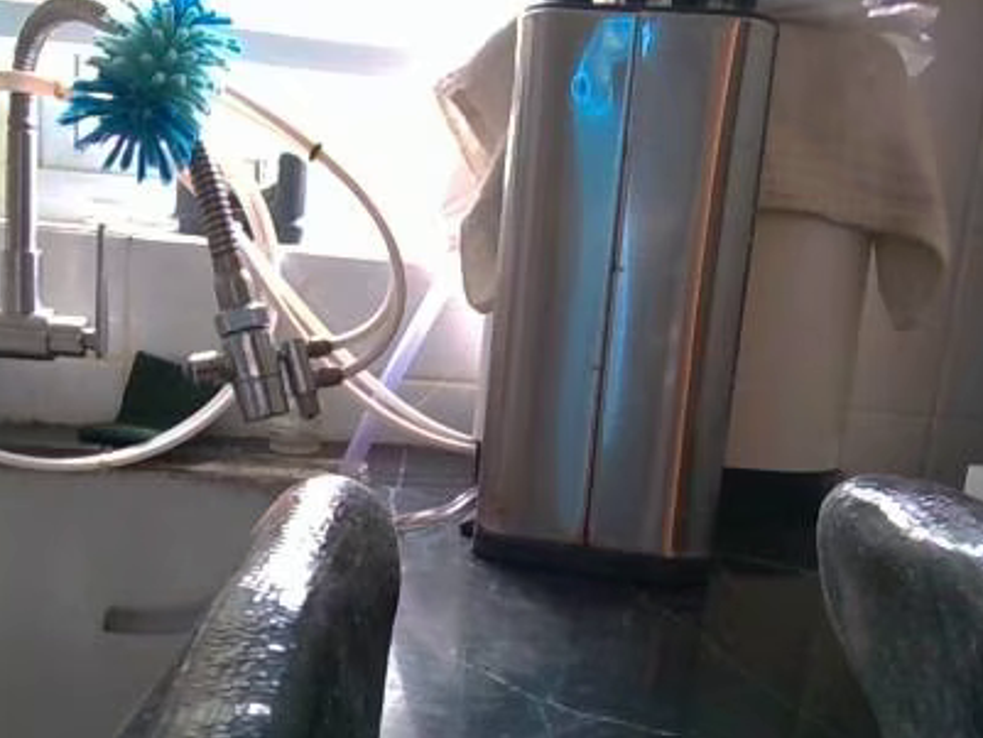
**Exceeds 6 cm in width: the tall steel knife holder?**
yes

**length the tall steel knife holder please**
23.7 cm

